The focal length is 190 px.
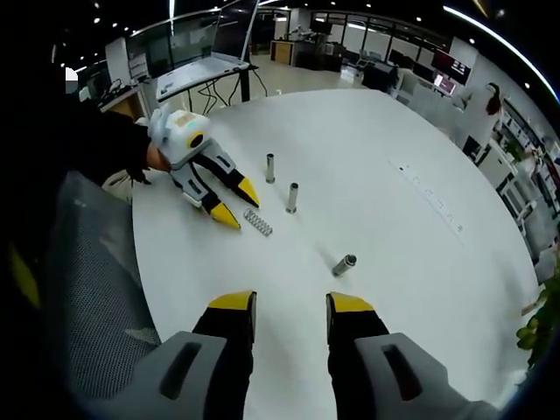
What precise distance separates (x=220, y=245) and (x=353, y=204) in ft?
0.76

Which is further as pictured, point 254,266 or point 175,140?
point 254,266

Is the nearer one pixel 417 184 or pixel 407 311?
pixel 407 311

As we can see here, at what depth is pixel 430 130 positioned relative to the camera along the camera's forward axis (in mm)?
592

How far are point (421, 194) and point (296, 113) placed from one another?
41.1 centimetres

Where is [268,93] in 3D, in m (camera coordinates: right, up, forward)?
(-0.301, 1.933, 2.508)

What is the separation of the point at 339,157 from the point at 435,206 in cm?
26.0

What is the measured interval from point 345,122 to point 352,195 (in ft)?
0.98

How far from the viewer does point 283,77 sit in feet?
10.35

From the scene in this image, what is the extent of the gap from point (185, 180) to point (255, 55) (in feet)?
24.84

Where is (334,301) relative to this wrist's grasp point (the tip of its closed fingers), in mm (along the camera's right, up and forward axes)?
(22, 14, -34)

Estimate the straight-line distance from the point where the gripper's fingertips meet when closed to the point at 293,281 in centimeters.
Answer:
11.5

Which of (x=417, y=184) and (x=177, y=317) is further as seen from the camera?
(x=417, y=184)

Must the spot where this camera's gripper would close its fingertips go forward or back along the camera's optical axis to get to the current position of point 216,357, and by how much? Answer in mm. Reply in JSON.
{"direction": "back", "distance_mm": 79}

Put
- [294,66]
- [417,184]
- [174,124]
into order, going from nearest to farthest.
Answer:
1. [174,124]
2. [417,184]
3. [294,66]

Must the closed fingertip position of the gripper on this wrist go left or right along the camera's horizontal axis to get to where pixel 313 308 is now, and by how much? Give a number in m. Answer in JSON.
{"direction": "right", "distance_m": 0.031}

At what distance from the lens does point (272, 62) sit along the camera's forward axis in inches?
165.27

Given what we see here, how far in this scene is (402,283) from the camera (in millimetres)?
236

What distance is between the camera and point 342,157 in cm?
38.8

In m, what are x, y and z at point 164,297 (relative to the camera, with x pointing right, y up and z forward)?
(-0.177, -0.121, 0.204)

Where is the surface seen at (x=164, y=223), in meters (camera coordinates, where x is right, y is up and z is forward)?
(-0.211, -0.017, 0.271)

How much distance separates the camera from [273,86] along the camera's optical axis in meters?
2.74

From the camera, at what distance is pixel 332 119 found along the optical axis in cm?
49.1

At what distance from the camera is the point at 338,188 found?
0.33 meters

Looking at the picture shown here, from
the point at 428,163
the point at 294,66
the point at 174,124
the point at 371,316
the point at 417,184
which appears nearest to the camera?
the point at 371,316

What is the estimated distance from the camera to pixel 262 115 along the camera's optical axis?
0.48 m

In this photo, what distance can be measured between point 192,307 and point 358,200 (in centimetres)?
32.0
